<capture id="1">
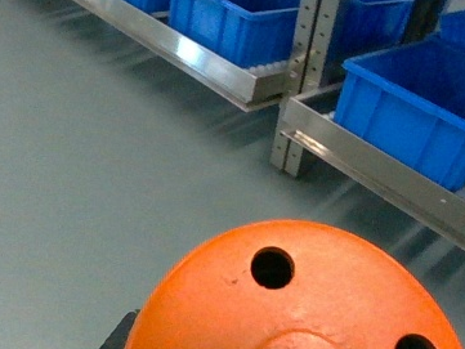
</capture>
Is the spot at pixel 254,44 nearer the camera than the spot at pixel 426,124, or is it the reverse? the spot at pixel 426,124
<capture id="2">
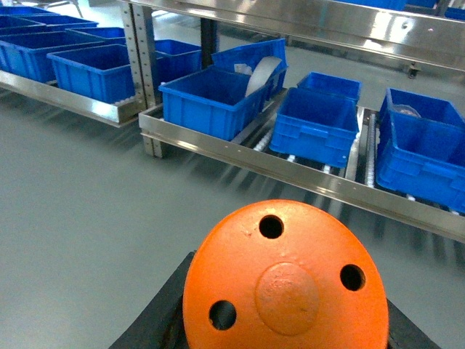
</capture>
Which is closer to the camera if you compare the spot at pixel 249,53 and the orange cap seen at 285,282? the orange cap seen at 285,282
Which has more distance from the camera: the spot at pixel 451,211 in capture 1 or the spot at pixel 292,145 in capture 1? the spot at pixel 292,145 in capture 1
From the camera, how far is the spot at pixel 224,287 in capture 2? 0.07m
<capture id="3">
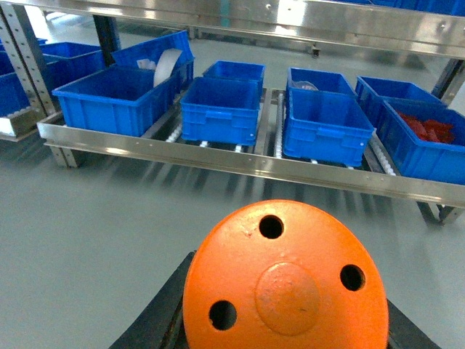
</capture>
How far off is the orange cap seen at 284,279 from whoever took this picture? 0.07m
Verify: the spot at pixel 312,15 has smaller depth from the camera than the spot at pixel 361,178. yes
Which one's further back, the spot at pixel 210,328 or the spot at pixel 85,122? the spot at pixel 85,122
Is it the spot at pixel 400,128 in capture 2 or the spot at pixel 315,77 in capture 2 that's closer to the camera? the spot at pixel 400,128 in capture 2
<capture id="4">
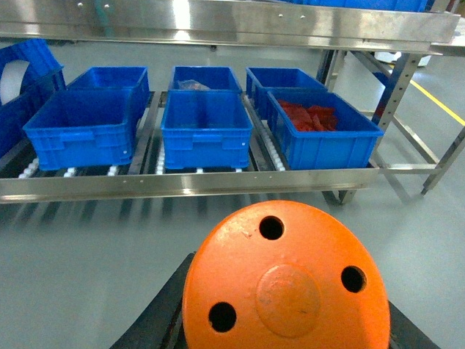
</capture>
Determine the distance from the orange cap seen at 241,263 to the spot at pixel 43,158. 1.18m
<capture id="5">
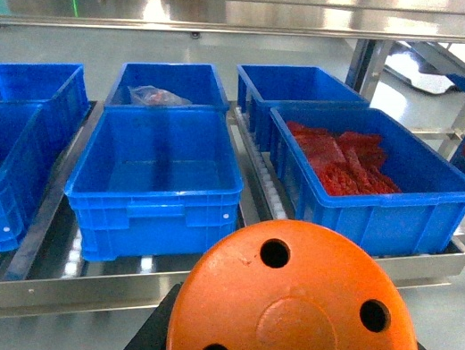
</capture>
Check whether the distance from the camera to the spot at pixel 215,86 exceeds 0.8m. yes
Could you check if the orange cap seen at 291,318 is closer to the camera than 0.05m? no
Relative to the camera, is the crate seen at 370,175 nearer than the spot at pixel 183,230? no
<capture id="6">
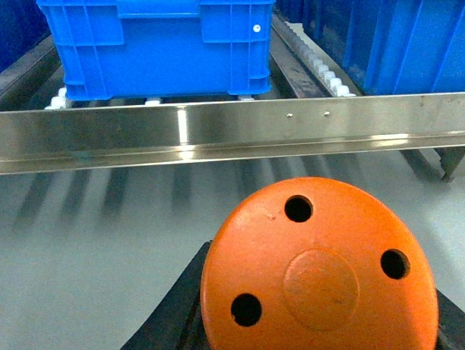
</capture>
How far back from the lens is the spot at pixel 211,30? 0.48m
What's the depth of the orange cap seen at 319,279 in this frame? 0.06m
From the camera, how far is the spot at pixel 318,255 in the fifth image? 0.07m
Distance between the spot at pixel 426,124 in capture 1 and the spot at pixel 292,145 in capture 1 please 0.53m
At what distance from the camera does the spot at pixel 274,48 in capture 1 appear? 1.52m
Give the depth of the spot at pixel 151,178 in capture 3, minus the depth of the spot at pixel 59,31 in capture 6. 1.10m
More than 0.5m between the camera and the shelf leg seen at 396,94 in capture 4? yes
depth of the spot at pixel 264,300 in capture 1 0.07m
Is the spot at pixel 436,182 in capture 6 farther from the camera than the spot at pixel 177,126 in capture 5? no
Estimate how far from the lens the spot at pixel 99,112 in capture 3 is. 1.16m
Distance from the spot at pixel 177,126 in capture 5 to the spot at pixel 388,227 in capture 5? 0.62m
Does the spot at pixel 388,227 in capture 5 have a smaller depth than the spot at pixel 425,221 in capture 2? yes
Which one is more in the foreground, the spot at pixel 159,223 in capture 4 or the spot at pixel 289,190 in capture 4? the spot at pixel 289,190 in capture 4
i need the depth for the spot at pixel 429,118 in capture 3 1.46m
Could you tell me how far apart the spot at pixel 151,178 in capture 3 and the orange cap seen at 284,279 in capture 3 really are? 1.57m
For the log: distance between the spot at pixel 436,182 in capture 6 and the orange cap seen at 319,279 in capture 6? 0.91m
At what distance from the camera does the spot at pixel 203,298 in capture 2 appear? 0.07m
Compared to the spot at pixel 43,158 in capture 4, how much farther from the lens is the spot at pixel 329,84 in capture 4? 0.72m
